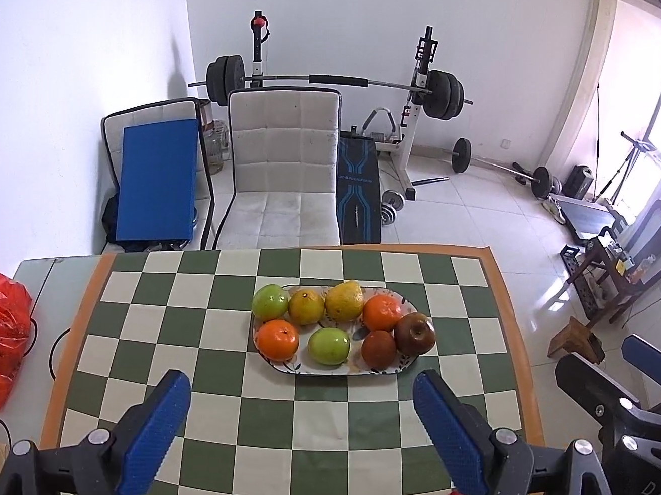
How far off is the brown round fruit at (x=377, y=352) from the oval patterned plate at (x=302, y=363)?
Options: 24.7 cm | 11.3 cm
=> 11.3 cm
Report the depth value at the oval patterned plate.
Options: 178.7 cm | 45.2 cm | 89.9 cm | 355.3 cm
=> 45.2 cm
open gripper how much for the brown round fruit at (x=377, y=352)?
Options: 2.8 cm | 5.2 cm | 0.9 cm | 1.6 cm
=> 5.2 cm
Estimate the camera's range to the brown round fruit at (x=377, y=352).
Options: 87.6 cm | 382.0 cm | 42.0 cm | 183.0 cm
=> 42.0 cm
